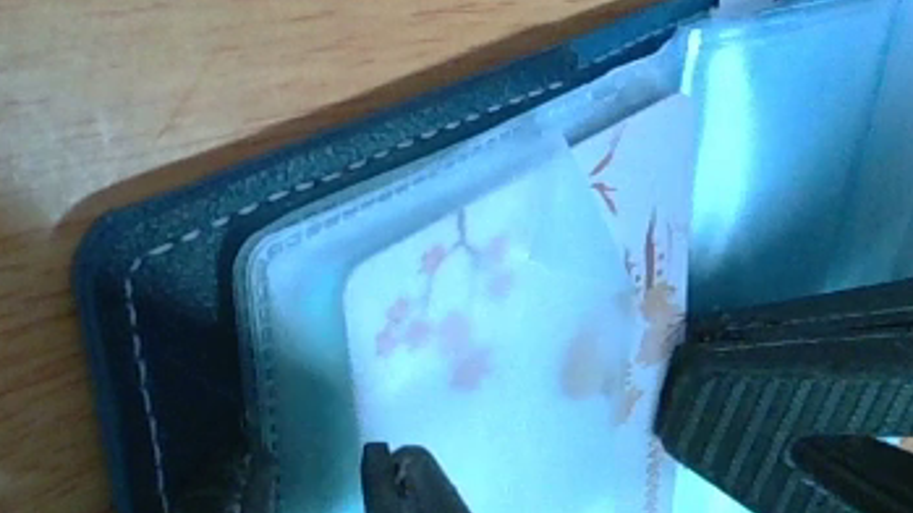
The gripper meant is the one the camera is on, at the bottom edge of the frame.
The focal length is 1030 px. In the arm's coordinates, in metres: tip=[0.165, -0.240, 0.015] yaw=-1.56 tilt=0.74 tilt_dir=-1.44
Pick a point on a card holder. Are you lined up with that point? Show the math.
Card holder: pixel (139, 304)
Spot straight below the gripper: (306, 493)
Error right in the image ≈ -0.015 m
Error up in the image ≈ 0.025 m
Image right, in the arm's axes = (cos(yaw), sin(yaw)) = (cos(-1.56), sin(-1.56)) = (0.011, -1.000)
Image up, in the arm's axes = (-sin(yaw), cos(yaw)) = (1.000, 0.011)
Move = error right × image right + error up × image up = -0.015 × (0.011, -1.000) + 0.025 × (1.000, 0.011) = (0.025, 0.015) m
Target = tip + move = (0.165, -0.240) + (0.025, 0.015) = (0.190, -0.225) m
Distance to move = √(0.025² + 0.015²) = 0.029 m
Lined up (within 0.02 m)? 0.029 ≥ 0.02, so no
